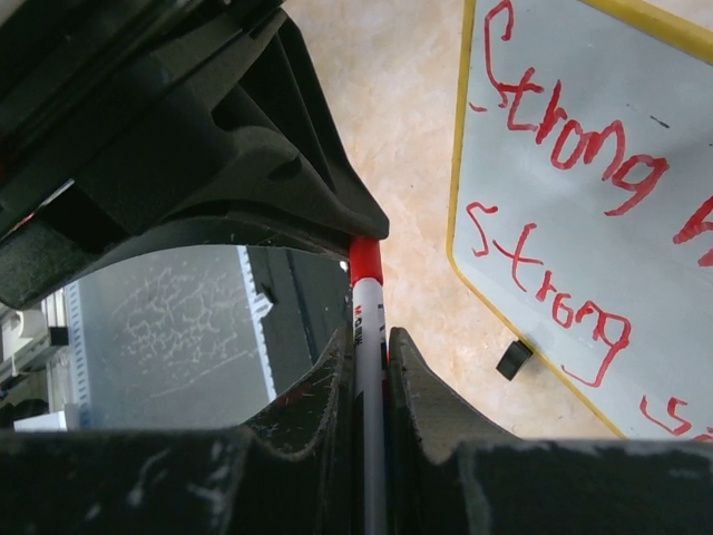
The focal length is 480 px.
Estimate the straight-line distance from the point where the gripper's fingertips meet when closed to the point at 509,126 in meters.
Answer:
0.125

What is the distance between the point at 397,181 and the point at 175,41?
34.7cm

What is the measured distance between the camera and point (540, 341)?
285 millimetres

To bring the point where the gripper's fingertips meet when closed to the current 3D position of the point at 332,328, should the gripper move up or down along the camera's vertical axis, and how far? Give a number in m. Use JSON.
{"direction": "down", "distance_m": 0.033}

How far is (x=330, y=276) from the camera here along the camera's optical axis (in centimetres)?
44.0

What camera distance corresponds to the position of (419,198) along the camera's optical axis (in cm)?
39.2

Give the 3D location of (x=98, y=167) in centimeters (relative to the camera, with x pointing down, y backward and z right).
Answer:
(-1.4, -7.0, -3.6)

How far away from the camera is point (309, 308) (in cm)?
45.0

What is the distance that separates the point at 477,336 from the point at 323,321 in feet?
0.487

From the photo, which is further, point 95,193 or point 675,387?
point 675,387

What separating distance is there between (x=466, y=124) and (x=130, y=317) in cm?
53.8

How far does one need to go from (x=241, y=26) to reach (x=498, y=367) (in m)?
0.269

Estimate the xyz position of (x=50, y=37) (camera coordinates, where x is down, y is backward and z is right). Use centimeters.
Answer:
(-2.9, -6.3, -3.9)

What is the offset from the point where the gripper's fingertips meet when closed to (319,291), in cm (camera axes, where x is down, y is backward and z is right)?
(0.0, -29.7, -3.9)

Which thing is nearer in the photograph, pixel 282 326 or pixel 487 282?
pixel 487 282

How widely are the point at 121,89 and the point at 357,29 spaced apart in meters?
0.436

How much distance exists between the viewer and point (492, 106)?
0.217 metres

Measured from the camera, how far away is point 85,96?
6.8 centimetres

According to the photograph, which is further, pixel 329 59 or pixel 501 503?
pixel 329 59

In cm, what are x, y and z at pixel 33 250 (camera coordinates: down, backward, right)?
(-0.3, -8.0, -5.1)

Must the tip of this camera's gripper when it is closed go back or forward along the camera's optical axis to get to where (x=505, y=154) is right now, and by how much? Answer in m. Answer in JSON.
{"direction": "forward", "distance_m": 0.078}

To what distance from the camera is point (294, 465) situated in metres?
0.040

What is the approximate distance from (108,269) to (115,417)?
198 mm

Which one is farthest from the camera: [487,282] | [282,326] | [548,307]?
[282,326]

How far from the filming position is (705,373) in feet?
0.609

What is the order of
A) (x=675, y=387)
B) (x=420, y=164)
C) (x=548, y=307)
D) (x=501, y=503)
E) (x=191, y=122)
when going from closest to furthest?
(x=501, y=503)
(x=191, y=122)
(x=675, y=387)
(x=548, y=307)
(x=420, y=164)

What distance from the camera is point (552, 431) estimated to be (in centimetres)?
31.1
